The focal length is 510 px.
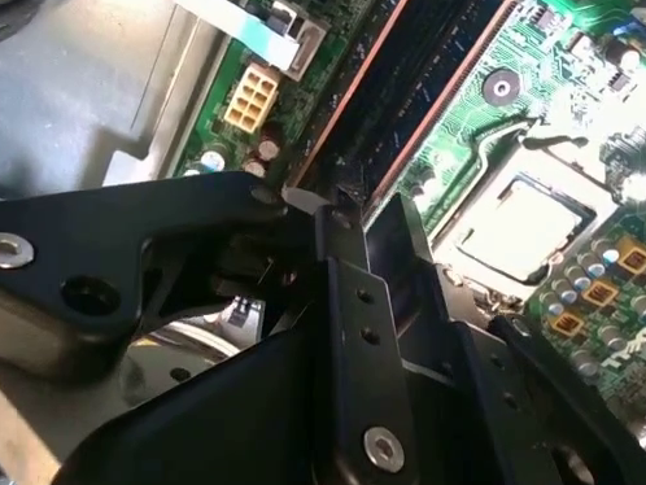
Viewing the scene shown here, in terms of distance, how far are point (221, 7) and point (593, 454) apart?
0.133 metres

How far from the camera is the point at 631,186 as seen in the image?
0.572ft

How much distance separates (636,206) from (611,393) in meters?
0.101

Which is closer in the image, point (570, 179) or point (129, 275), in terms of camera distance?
point (129, 275)

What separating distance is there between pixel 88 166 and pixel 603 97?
186 millimetres

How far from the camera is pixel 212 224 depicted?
94 millimetres

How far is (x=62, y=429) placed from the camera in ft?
0.207

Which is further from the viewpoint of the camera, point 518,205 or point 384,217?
point 518,205

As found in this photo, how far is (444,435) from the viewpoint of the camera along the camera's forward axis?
0.259ft

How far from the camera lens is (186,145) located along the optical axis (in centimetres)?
17.6

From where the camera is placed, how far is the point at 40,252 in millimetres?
71

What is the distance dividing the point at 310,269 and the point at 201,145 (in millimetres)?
87

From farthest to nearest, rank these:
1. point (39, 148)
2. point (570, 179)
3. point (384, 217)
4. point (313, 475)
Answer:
point (39, 148), point (570, 179), point (384, 217), point (313, 475)

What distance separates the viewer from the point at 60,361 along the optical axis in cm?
6.6

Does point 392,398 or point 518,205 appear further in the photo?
point 518,205

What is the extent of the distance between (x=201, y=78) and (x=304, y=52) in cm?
4.3

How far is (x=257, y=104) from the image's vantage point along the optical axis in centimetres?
15.4

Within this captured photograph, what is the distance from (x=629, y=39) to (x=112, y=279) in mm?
152

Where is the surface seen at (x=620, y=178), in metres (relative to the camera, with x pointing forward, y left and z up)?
(0.173, -0.104, 0.022)

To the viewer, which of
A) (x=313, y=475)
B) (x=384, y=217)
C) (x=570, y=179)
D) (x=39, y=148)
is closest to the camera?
(x=313, y=475)

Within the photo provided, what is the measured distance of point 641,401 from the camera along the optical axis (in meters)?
0.234

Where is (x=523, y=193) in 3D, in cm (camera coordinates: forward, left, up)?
(17.5, -7.0, 1.7)

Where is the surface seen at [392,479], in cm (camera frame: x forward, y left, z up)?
(6.0, -0.8, -2.8)
